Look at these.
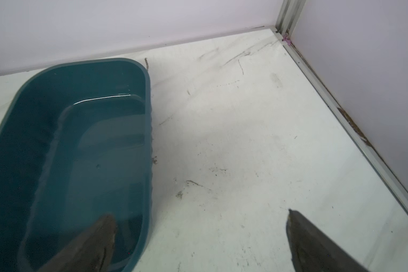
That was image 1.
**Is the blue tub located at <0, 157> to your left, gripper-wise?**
yes

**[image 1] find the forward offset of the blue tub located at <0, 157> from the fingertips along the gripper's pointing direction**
roughly 9.1 centimeters

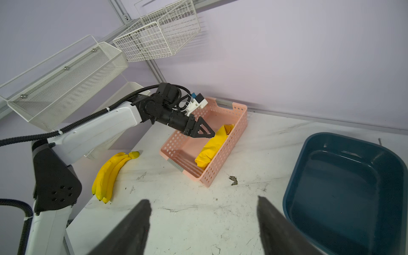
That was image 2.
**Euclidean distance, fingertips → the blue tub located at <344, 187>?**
roughly 42.4 centimeters

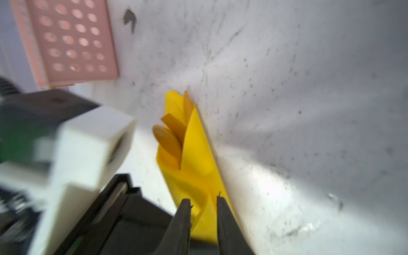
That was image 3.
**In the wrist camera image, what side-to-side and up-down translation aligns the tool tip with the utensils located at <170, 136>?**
left by 3.0 centimeters, up by 1.0 centimeters

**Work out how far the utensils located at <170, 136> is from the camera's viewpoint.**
roughly 14.8 centimeters

